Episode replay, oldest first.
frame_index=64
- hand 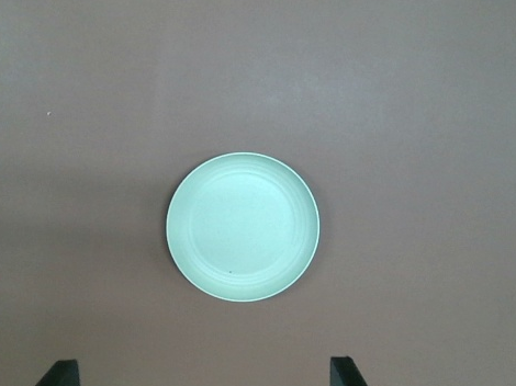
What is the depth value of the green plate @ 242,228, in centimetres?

64.1

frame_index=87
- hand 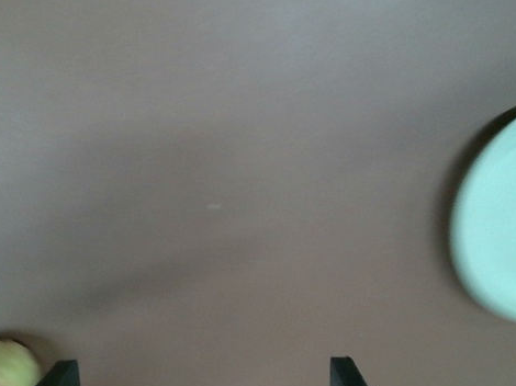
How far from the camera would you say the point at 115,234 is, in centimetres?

39.1

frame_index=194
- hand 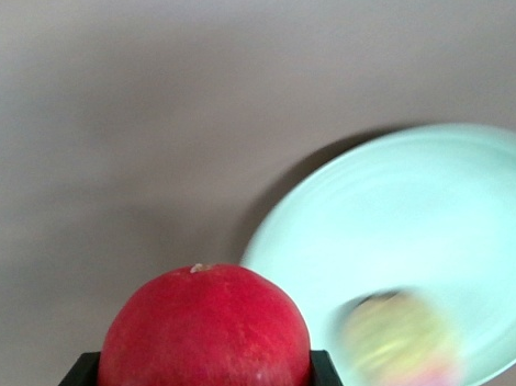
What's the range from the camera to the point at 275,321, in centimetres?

13.9

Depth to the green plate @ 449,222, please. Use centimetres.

29.5

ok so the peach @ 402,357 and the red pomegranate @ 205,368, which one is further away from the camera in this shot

peach

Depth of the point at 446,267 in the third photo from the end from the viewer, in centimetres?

67.2

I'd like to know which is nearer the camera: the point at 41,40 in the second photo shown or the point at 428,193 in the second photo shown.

point at 41,40 in the second photo shown

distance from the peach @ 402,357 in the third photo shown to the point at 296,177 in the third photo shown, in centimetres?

13.3

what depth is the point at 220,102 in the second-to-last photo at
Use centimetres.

37.2

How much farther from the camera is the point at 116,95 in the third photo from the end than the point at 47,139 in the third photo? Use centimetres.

35.3

